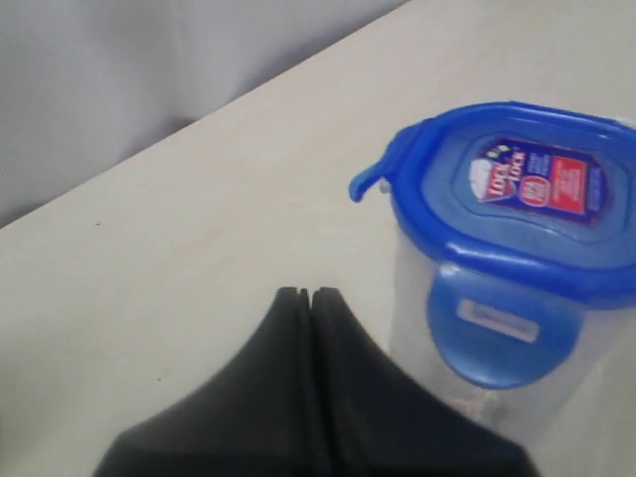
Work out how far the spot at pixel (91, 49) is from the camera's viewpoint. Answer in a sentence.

From where the picture was taken, the spot at pixel (91, 49) is about 15.7 inches away.

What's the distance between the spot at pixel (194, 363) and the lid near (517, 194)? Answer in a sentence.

As the crow flies, the spot at pixel (194, 363) to the lid near (517, 194) is 8.7 inches.

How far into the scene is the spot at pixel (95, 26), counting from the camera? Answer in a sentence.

The spot at pixel (95, 26) lies at roughly 15.5 inches from the camera.

